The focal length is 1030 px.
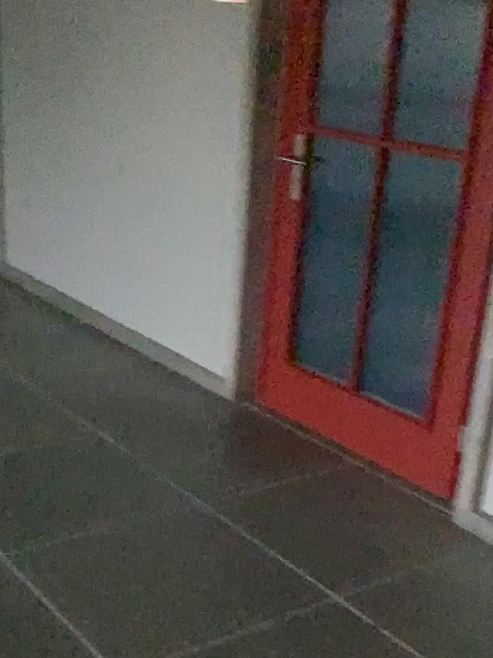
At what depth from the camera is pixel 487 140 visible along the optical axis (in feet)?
9.76

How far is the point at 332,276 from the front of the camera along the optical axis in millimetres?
3791

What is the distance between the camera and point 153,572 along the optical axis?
2842 mm

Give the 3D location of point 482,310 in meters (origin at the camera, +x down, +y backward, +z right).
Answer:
(-0.05, -3.08, 0.70)

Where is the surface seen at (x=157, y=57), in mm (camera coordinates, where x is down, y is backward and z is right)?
(-1121, -4433, -369)

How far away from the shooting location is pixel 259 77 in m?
3.97

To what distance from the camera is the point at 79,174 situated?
5.03 m

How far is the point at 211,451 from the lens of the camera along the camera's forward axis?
3687 mm

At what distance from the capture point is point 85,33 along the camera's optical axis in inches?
192

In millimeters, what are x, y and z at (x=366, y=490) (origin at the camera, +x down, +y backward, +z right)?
(543, -3441, 406)

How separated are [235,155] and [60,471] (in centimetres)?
144

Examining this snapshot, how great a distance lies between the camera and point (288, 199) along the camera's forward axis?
155 inches

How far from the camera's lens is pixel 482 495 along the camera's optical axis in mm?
3194

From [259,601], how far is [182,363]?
1.89 m
